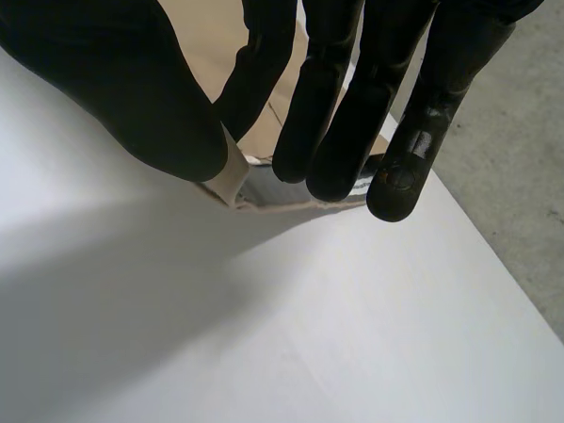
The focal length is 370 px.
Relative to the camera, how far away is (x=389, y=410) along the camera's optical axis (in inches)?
9.54

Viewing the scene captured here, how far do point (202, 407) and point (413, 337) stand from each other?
20.1cm

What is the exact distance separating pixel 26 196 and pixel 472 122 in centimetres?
64.8

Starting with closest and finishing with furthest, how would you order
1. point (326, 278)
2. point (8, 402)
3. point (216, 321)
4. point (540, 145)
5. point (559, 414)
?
point (8, 402), point (216, 321), point (326, 278), point (559, 414), point (540, 145)

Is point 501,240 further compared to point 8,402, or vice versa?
point 501,240

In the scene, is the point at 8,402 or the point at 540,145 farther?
the point at 540,145

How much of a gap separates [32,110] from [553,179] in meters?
0.677

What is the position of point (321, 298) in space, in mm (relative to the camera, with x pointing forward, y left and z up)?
(260, -28, -60)

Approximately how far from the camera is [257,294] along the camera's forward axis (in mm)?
223

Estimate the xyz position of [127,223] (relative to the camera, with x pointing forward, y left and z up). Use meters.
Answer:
(0.192, 0.081, -0.006)

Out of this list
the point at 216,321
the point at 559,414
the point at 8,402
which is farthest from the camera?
the point at 559,414

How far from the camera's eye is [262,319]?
216 millimetres

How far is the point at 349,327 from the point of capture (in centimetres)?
26.1

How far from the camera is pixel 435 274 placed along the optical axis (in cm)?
41.0

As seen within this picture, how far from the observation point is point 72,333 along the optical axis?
151mm

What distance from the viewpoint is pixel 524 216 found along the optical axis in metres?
0.610

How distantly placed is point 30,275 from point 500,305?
54.5 cm

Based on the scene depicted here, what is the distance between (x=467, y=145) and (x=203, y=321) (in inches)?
23.41

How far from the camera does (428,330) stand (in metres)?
0.329

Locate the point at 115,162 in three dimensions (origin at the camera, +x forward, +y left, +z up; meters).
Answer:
(0.208, 0.094, 0.028)

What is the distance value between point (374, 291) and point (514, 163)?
1.462 feet

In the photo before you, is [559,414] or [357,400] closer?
[357,400]

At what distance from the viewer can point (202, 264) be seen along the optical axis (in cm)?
21.0
